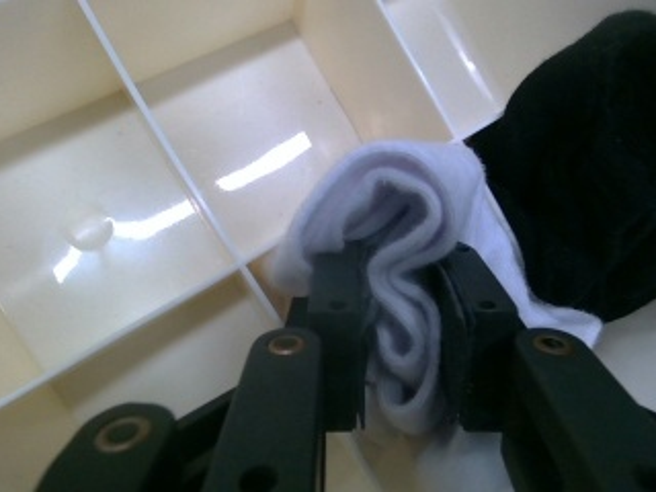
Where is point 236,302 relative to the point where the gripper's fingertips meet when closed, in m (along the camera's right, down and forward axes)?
(-0.044, 0.010, 0.022)

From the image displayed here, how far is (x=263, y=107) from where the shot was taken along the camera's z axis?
0.461ft

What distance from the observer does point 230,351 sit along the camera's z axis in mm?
132

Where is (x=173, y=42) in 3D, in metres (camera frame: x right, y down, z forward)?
(-0.042, -0.056, 0.123)

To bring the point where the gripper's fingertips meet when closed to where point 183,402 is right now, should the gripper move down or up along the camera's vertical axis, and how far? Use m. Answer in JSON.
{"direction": "down", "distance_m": 0.038}

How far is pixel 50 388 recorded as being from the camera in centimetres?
12.0

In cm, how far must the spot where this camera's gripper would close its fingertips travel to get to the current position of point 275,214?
4.5

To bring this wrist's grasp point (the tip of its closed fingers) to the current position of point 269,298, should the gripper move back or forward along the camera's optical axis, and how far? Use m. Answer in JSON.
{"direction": "forward", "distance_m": 0.020}

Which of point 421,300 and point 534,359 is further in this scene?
point 421,300

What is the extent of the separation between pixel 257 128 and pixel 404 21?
66 millimetres

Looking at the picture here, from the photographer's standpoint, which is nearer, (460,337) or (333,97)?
(460,337)

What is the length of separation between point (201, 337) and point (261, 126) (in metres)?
0.07

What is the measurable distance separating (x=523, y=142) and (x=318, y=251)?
0.184 feet

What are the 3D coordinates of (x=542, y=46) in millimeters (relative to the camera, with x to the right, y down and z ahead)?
(67, -63, 134)

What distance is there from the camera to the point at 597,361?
6.1cm

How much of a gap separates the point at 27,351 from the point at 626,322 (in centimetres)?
15.7

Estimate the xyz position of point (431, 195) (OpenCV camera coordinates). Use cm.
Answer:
(1.8, -0.9, 7.8)

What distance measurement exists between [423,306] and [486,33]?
0.374 feet

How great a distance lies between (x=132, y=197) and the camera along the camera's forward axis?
0.13 metres

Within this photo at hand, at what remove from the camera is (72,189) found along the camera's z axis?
126mm

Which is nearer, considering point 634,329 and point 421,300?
point 421,300

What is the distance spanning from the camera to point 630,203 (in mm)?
88

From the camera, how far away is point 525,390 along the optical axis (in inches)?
2.47

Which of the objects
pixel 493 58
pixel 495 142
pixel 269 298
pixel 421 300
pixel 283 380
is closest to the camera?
pixel 283 380

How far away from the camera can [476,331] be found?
0.07 m

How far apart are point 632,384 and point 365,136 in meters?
0.10

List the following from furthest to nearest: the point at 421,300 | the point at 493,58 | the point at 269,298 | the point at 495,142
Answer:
the point at 493,58 > the point at 269,298 > the point at 495,142 > the point at 421,300
